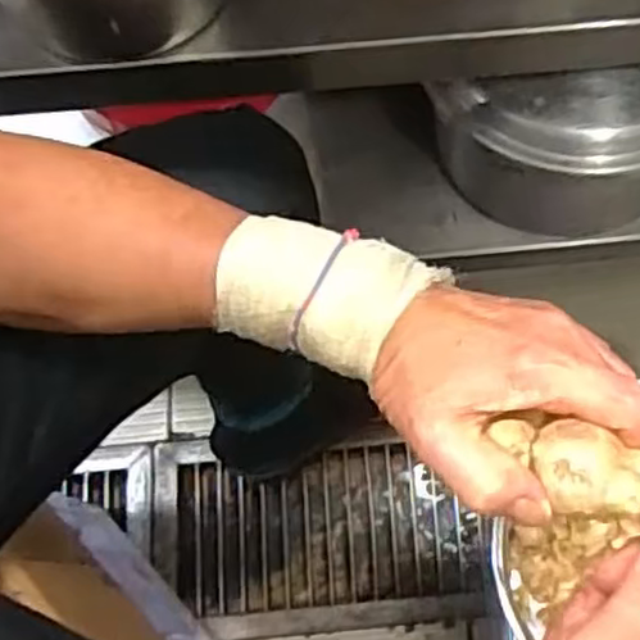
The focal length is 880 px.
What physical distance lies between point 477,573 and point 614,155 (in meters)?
0.502

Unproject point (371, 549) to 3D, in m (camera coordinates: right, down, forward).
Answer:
(0.059, 0.251, 0.972)

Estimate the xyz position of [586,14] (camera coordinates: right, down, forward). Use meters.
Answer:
(0.158, -0.181, 0.499)

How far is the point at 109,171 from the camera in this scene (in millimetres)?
439

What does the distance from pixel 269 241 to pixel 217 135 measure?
0.369 ft

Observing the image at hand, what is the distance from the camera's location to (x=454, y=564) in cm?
94.7

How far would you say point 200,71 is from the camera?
1.754ft

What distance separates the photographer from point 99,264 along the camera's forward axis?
1.432 feet

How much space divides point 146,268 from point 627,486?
244mm

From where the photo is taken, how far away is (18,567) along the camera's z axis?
0.626 metres

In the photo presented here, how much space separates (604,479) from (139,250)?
0.786ft

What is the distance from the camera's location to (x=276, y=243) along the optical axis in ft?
1.428

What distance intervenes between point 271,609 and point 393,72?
2.046ft

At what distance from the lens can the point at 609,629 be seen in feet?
1.106

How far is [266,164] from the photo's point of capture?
20.10 inches

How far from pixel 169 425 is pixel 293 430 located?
6.76 inches

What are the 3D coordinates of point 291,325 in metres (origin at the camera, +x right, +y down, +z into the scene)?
(-0.011, 0.002, 0.420)

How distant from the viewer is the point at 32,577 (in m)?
0.640
